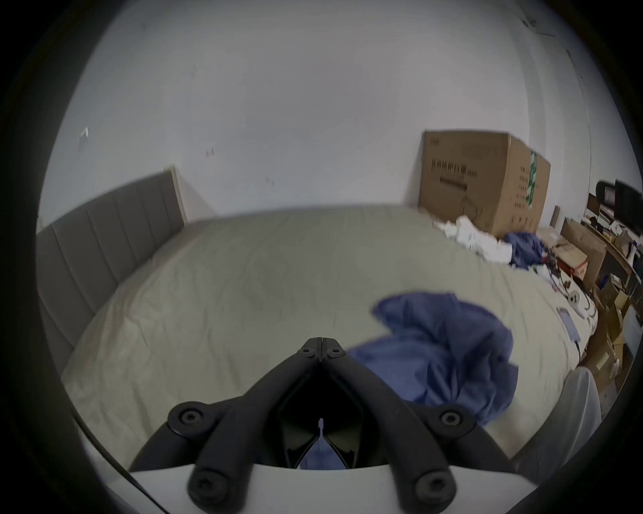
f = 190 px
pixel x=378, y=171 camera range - 1006 mm
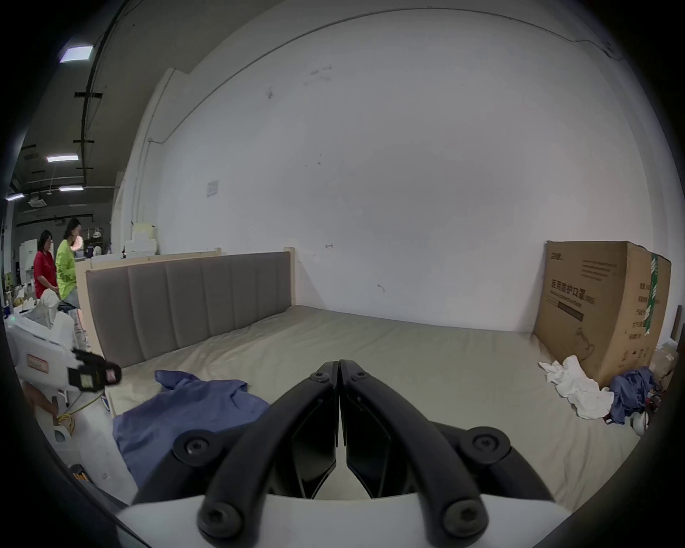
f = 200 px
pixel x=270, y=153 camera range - 1336 mm
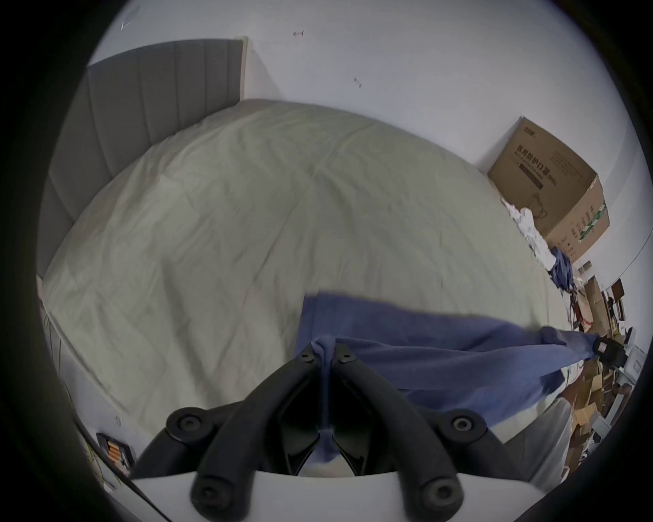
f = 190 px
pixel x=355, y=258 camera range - 248 mm
